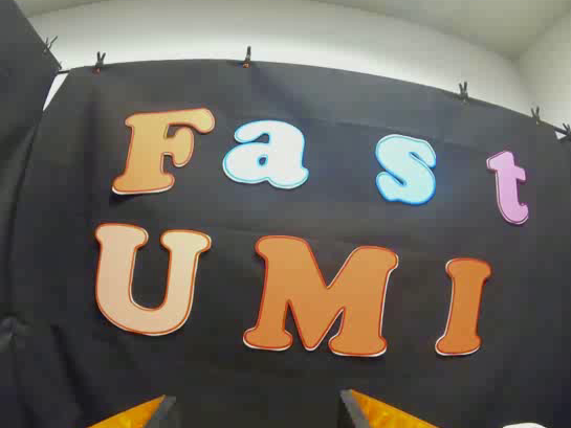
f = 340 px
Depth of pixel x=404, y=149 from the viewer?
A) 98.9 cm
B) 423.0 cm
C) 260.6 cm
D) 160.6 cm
A

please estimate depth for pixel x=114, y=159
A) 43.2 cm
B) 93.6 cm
B

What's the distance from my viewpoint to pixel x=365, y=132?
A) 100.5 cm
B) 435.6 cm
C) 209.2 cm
A

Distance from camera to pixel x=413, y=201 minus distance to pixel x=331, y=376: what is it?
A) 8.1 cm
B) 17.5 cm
B

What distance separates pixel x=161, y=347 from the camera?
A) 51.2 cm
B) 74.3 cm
B

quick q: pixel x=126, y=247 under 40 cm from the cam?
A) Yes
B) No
B

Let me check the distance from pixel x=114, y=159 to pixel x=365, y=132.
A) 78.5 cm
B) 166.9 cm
A

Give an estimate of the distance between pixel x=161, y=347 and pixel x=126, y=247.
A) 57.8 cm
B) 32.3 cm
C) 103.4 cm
B

